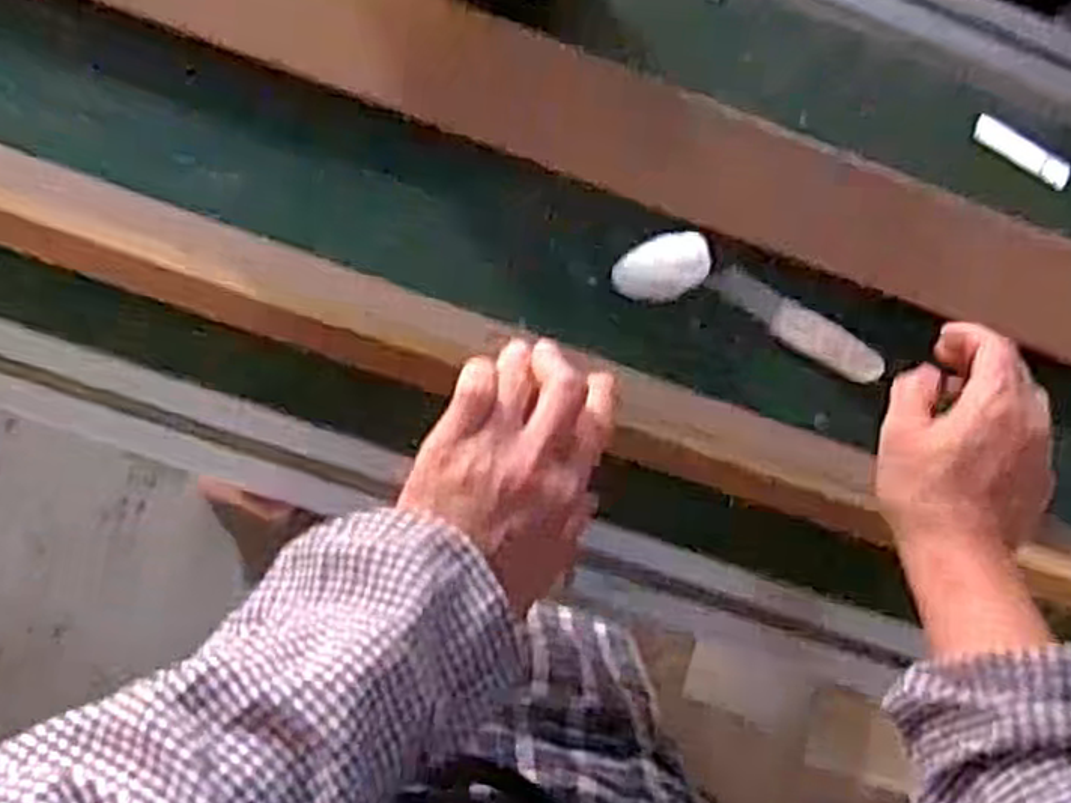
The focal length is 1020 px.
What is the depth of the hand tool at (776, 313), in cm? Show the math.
Edge pixels: (615, 261), (885, 363)
Physical span parallel to the image plane ≈ 14.8 cm
Apparent span = √((885 − 615)² + (363 − 261)²) = 289 px
Depth = focal length × physical span ÷ apparent span = 1020 × 14.8 ÷ 289 = 52.2 cm
